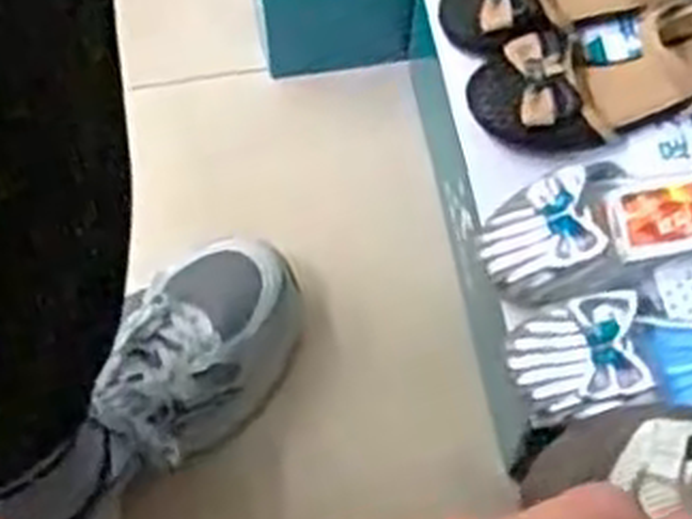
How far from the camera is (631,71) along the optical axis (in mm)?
774

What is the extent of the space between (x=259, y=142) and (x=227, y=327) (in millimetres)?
196

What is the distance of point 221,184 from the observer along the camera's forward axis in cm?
91.7

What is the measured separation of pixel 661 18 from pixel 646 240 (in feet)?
0.473

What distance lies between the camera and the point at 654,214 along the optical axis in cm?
72.3

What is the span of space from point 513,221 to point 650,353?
11.0cm

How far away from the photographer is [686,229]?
712 millimetres

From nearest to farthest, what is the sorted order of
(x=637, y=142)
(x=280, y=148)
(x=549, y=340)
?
(x=549, y=340) → (x=637, y=142) → (x=280, y=148)

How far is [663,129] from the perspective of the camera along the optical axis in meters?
0.767

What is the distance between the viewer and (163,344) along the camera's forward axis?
0.753m

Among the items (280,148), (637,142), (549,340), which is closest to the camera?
(549,340)

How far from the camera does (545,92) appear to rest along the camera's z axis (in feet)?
2.400

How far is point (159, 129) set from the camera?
938mm

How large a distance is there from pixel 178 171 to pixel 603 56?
1.092 ft

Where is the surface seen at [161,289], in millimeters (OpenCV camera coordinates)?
(-121, 19, 778)

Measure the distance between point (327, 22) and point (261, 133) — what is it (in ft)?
0.324

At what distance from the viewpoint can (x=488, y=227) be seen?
2.383ft

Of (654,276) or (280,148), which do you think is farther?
(280,148)

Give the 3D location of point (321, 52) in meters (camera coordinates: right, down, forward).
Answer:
(-0.019, -0.160, 0.920)

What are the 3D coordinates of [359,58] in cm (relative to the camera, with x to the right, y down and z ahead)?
(1.1, -15.6, 92.6)

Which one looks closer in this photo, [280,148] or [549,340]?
[549,340]

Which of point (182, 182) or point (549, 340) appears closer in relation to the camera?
point (549, 340)

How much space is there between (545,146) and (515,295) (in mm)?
102
